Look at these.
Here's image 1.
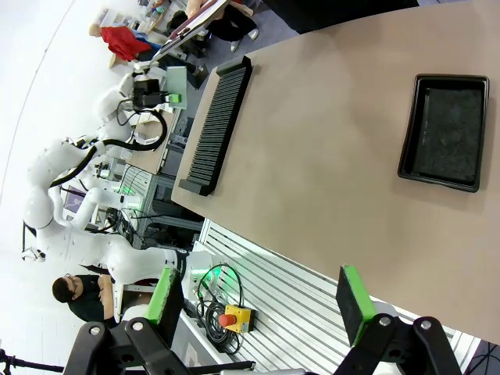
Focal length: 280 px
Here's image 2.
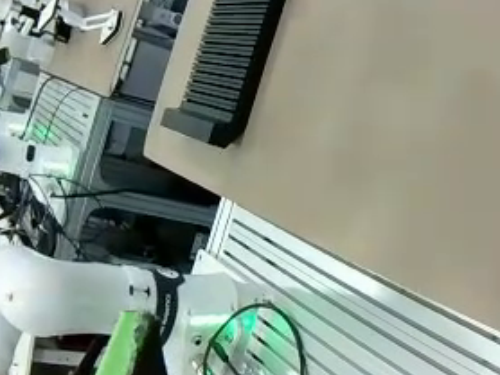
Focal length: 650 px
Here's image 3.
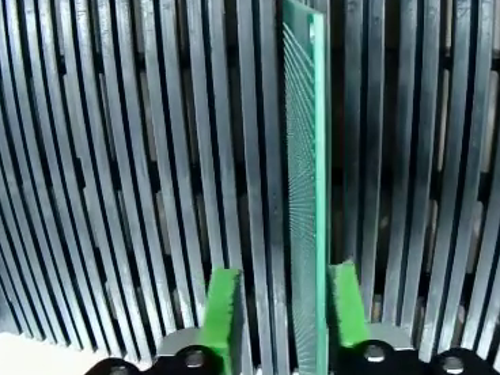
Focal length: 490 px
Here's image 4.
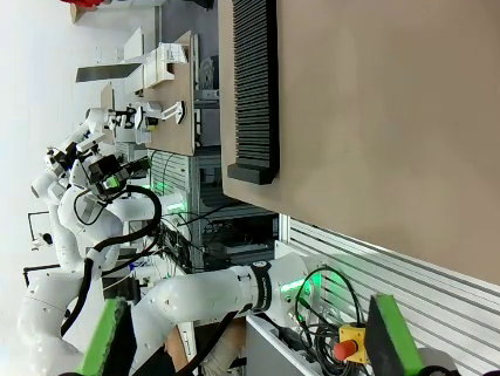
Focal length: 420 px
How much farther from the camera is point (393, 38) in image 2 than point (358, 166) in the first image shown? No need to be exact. 168 mm.
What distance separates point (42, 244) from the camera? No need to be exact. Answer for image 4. Roughly 4631 mm.
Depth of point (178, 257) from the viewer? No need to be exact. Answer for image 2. Roughly 2795 mm.
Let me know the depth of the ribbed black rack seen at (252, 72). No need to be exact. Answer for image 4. Roughly 923 mm.
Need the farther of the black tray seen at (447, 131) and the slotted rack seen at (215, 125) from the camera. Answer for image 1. The slotted rack.
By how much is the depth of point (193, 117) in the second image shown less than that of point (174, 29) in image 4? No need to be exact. 3605 mm.
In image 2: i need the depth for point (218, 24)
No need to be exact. Roughly 974 mm.
